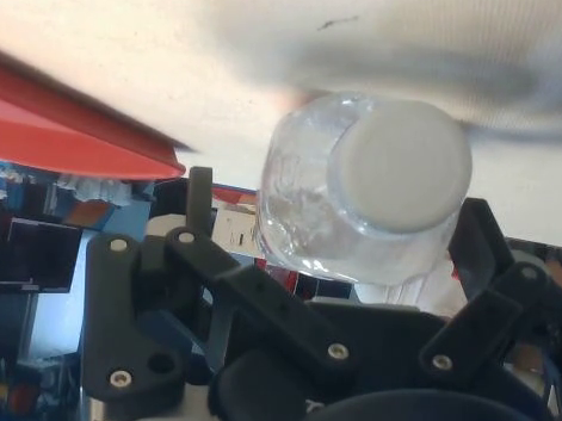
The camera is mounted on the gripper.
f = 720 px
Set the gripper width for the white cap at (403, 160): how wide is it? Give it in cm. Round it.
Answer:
3
